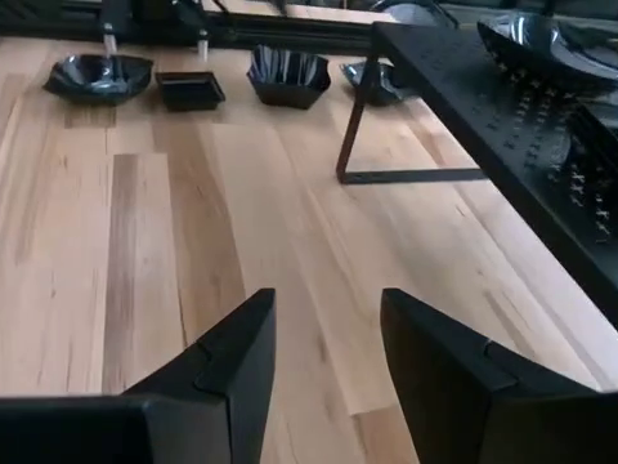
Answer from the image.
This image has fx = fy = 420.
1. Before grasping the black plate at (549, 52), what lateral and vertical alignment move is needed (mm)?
Correction is 139 millimeters to the right and 72 millimeters up.
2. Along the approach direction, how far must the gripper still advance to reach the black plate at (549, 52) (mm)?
Looks like 178 millimeters.
